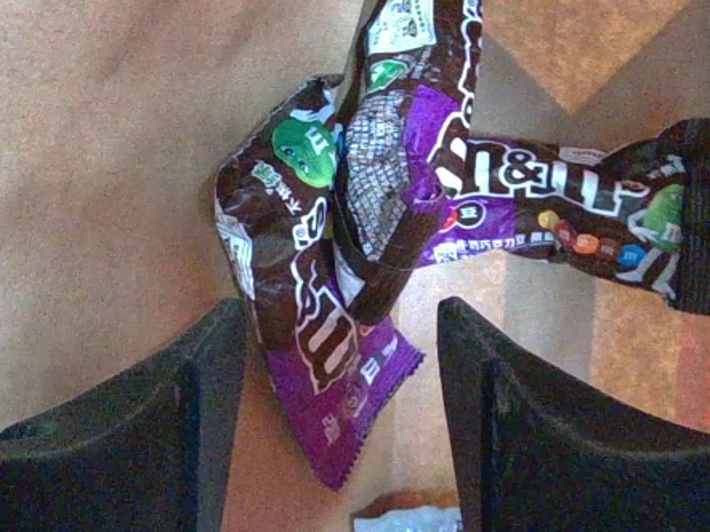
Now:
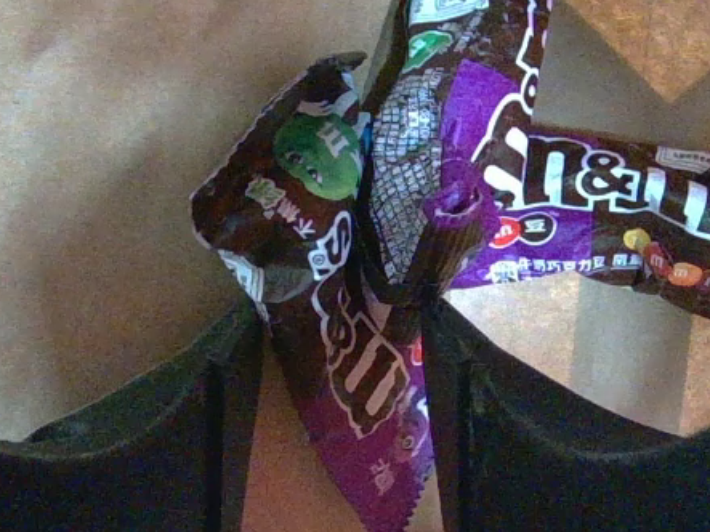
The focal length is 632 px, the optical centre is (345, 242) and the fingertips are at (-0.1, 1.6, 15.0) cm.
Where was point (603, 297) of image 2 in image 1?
[525, 270]
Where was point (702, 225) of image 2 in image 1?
[596, 203]
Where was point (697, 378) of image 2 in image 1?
[601, 335]
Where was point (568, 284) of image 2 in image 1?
[496, 261]
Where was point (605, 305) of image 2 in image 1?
[526, 277]
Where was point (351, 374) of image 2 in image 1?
[314, 336]
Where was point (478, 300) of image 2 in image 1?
[424, 279]
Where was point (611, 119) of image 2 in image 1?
[525, 125]
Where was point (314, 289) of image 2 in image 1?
[293, 257]
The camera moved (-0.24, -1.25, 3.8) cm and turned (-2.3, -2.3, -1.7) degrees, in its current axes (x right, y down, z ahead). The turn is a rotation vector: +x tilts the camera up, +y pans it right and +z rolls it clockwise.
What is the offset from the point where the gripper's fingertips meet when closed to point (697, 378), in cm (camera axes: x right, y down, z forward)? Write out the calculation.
Same point in image 1: (601, 335)
Lens distortion: small
Without the rotation = (601, 335) rotated by (2.3, 2.3, 1.7) degrees = (627, 319)
Shift in x = 627 - 697 = -70 px
Pixels from centre = 627 - 345 = 282 px
Depth = (focal length * move right - pixels from centre * move ahead) / shift = (632 * (-0.24) - 282 * 3.8) / (-70) = (-151.68 - 1071.6) / (-70) = -1223.28 / (-70) = 17.5 cm
Right of the camera = (x - centre x) * depth / focal length = (697 - 345) * 17.5 / 632 = 9.7 cm
Down from the camera = (y - centre y) * depth / focal length = (378 - 242) * 17.5 / 632 = 3.8 cm
From the fingertips = (right, down, depth) - fingertips = (9.7, 3.8, 17.5) - (-0.1, 1.6, 15.0) = (9.8, 2.2, 2.5) cm
Between the fingers? no
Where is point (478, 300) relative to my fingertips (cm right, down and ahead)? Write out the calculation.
Same point in image 1: (424, 279)
Lens distortion: small
Without the rotation = (424, 279) rotated by (2.3, 2.3, 1.7) degrees = (449, 256)
Shift in y = 256 - 300 = -44 px
Pixels from centre = 256 - 242 = 14 px
Depth = (focal length * move down - pixels from centre * move ahead) / shift = (632 * (-1.25) - 14 * 3.8) / (-44) = (-790 - 53.2) / (-44) = -843.2 / (-44) = 19.2 cm
Right of the camera = (x - centre x) * depth / focal length = (478 - 345) * 19.2 / 632 = 4.0 cm
Down from the camera = (y - centre y) * depth / focal length = (300 - 242) * 19.2 / 632 = 1.8 cm
From the fingertips = (right, down, depth) - fingertips = (4.0, 1.8, 19.2) - (-0.1, 1.6, 15.0) = (4.1, 0.2, 4.2) cm
Between the fingers? no
